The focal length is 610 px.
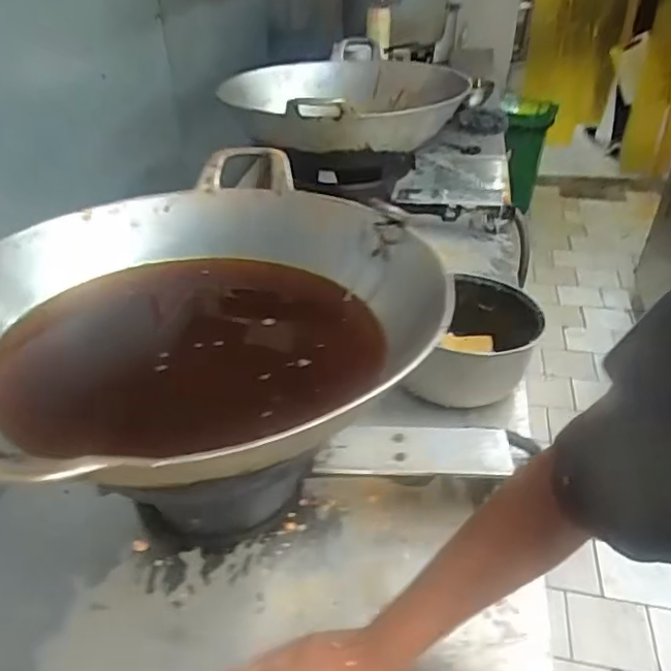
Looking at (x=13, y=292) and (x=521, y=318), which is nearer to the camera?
(x=13, y=292)

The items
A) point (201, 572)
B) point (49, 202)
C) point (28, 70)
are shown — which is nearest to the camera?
point (201, 572)

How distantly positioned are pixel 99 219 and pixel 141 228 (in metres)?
0.055

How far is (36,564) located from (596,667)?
4.332 ft

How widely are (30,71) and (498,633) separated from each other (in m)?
1.465

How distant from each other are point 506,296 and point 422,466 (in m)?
0.419

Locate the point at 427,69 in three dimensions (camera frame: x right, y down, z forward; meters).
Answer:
(0.210, -0.606, 1.503)

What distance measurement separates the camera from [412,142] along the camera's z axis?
1259 millimetres

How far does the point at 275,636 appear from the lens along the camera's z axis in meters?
0.609

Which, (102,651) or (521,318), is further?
(521,318)

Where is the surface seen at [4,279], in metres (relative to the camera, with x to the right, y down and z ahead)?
(-0.417, -0.070, 0.757)

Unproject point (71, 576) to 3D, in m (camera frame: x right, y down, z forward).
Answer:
(-0.302, 0.275, 0.653)

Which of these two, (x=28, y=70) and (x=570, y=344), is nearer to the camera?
(x=28, y=70)

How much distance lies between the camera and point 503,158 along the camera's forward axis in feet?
6.216

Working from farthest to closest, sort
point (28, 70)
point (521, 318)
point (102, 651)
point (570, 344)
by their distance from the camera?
point (570, 344), point (28, 70), point (521, 318), point (102, 651)

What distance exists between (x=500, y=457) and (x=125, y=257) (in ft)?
1.826

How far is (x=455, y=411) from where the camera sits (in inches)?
35.25

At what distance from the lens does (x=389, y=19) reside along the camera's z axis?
236.4 cm

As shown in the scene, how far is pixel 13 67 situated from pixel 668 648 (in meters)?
2.002

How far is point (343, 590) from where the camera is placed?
0.657 meters

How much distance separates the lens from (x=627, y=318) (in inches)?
96.95

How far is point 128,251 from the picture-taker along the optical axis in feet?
2.725

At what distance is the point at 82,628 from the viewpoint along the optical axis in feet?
1.982
